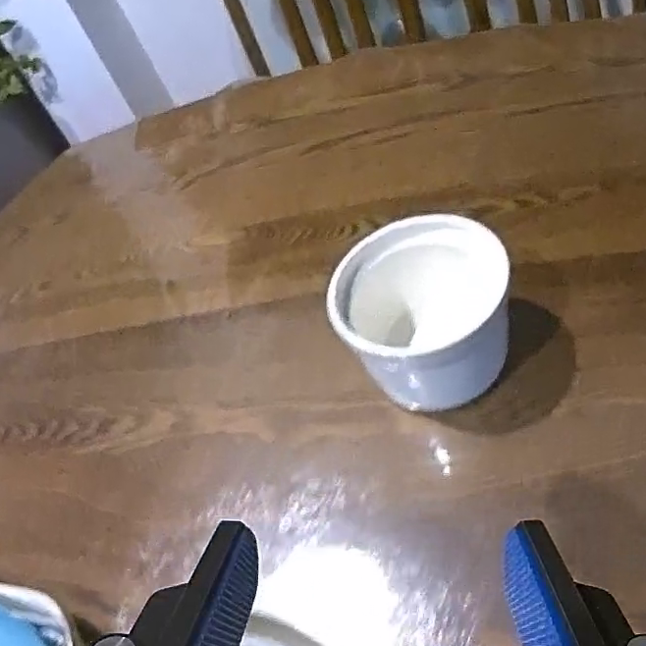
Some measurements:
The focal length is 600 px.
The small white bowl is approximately 8.1 centimetres in width.
